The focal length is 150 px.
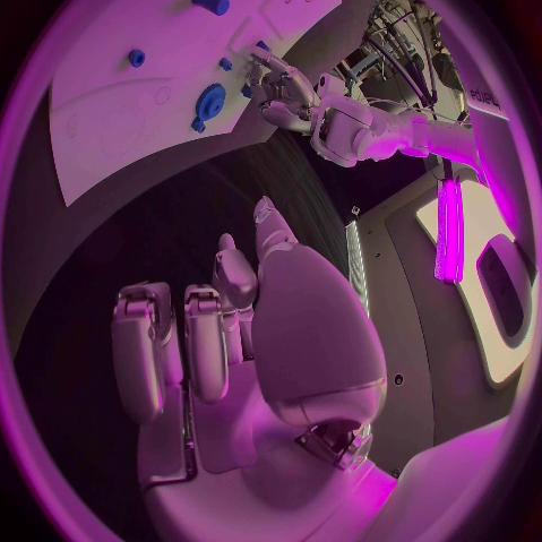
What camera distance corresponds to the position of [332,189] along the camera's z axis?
8.282 ft

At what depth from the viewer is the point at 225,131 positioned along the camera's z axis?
0.326 metres

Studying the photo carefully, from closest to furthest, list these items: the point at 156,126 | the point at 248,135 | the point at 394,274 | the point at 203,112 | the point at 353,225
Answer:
1. the point at 156,126
2. the point at 203,112
3. the point at 248,135
4. the point at 394,274
5. the point at 353,225

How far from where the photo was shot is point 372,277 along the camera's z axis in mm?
1652

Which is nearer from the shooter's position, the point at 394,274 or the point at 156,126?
the point at 156,126

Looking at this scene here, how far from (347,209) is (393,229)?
1.009 m

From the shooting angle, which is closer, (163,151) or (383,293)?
(163,151)

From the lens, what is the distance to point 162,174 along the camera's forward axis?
24.5cm

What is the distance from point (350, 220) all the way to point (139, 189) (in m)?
3.138

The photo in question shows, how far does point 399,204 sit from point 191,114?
2.859 m

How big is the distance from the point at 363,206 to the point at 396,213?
71.0 cm

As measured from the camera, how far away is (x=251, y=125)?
41.6 centimetres

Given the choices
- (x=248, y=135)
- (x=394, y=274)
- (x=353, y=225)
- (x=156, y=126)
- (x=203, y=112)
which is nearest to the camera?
(x=156, y=126)

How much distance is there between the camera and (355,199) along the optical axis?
2472mm

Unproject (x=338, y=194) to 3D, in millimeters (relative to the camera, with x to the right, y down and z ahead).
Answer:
(1257, -1132, 2528)

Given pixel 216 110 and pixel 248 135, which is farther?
pixel 248 135

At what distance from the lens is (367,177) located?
218.6cm

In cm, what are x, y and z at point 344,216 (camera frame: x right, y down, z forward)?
(142.7, -83.9, 269.7)

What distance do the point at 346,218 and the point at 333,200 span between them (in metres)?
0.400

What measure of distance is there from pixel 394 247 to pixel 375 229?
0.548 m

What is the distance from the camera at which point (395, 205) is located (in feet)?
6.343

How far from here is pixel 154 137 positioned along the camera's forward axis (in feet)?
0.512

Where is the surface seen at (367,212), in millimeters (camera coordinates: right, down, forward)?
(1812, -880, 2470)
